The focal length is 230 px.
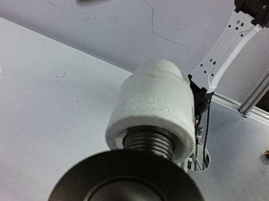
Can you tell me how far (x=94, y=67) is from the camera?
69.4cm

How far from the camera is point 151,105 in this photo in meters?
0.084

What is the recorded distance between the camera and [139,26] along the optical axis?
2.188 feet

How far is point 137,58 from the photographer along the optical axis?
29.03 inches

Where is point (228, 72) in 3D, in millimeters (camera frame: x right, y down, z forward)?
(310, -87, 716)

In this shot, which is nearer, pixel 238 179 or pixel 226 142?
pixel 238 179

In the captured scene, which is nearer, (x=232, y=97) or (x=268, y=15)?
(x=268, y=15)

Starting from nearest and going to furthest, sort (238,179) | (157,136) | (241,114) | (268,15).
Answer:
(157,136), (268,15), (238,179), (241,114)

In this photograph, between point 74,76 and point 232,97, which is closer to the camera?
point 74,76

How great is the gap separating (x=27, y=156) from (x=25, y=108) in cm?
12.8

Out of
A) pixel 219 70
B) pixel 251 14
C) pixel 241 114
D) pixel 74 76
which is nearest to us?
pixel 251 14

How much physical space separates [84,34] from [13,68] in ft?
0.854

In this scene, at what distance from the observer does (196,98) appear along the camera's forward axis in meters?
0.515

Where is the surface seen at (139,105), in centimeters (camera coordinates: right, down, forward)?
(0.2, 0.2, 8.5)

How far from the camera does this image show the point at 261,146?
67.8 cm

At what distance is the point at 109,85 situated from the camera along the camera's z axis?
2.175 ft

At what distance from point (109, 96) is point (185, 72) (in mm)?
270

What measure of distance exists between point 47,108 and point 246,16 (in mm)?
498

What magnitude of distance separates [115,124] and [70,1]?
0.683 metres

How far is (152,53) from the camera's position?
71.7 cm

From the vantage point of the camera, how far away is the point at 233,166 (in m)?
0.584

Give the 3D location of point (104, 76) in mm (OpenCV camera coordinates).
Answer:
(-89, -70, 677)

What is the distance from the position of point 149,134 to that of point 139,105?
1.1 cm
